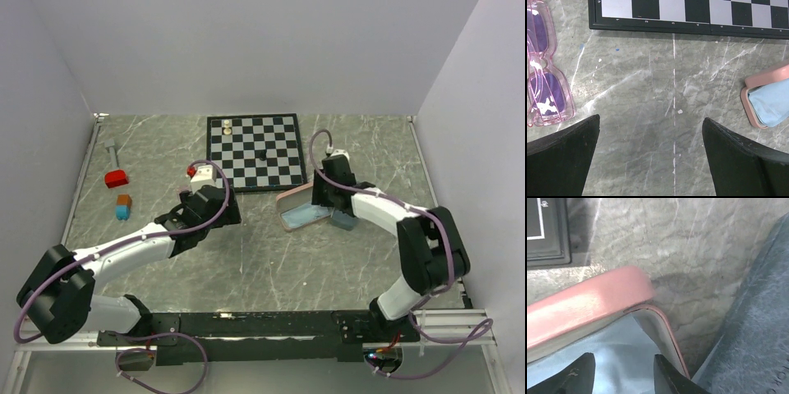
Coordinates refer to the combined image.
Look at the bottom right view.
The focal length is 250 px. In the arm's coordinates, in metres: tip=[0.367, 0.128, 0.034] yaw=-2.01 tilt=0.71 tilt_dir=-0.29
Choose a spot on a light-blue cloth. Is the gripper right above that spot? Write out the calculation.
Light-blue cloth: at (613, 343)
Where the gripper would land: (627, 351)
Error right in the image ≈ -0.008 m
Error up in the image ≈ 0.005 m
Image right, in the arm's axes = (cos(yaw), sin(yaw)) = (cos(-2.01), sin(-2.01)) = (-0.425, -0.905)
Image up, in the arm's axes = (-sin(yaw), cos(yaw)) = (0.905, -0.425)
Move = error right × image right + error up × image up = -0.008 × (-0.425, -0.905) + 0.005 × (0.905, -0.425) = (0.008, 0.005) m
New position = tip + move = (0.367, 0.128) + (0.008, 0.005) = (0.375, 0.133) m
Length of the move = √(0.008² + 0.005²) = 0.009 m
Lined up (within 0.02 m)? 0.009 < 0.02, so yes
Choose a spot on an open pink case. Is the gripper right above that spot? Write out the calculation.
Open pink case: at (532, 320)
Where the gripper would land: (627, 351)
Error right in the image ≈ -0.021 m
Error up in the image ≈ 0.031 m
Image right, in the arm's axes = (cos(yaw), sin(yaw)) = (cos(-2.01), sin(-2.01)) = (-0.425, -0.905)
Image up, in the arm's axes = (-sin(yaw), cos(yaw)) = (0.905, -0.425)
Move = error right × image right + error up × image up = -0.021 × (-0.425, -0.905) + 0.031 × (0.905, -0.425) = (0.037, 0.006) m
New position = tip + move = (0.367, 0.128) + (0.037, 0.006) = (0.404, 0.134) m
Length of the move = √(0.037² + 0.006²) = 0.037 m
Lined up (within 0.02 m)? 0.037 ≥ 0.02, so no
